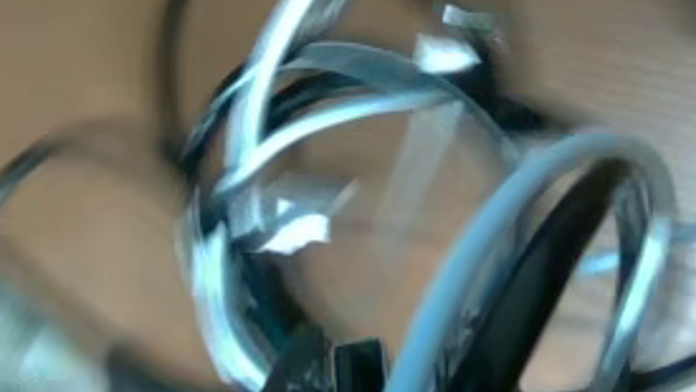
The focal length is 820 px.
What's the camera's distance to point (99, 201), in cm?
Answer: 63.6
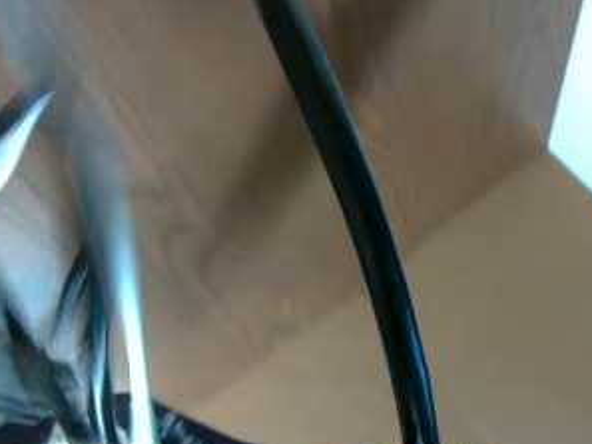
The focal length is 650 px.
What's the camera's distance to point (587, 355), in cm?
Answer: 94.3
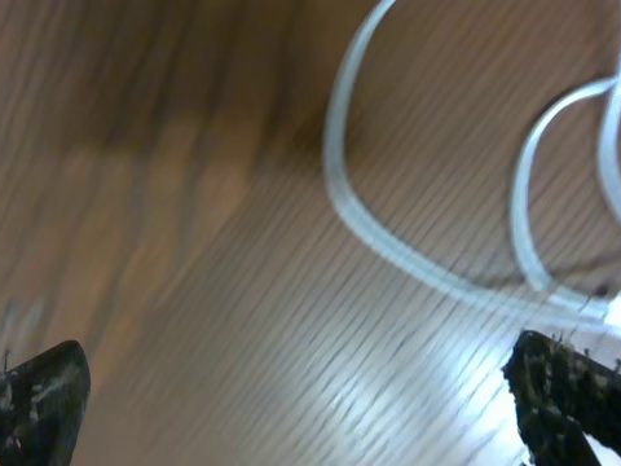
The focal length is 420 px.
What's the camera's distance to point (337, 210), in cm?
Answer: 16.7
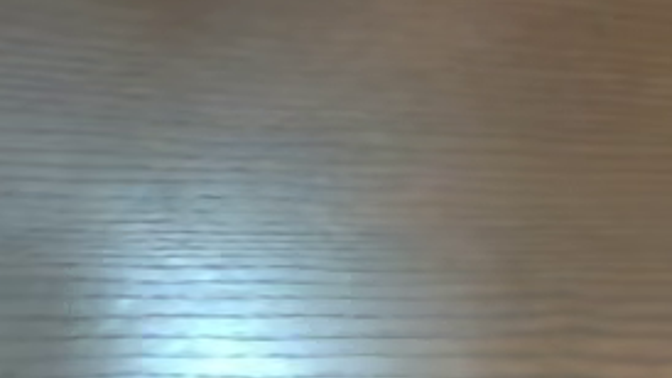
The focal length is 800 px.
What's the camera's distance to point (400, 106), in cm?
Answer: 26.4
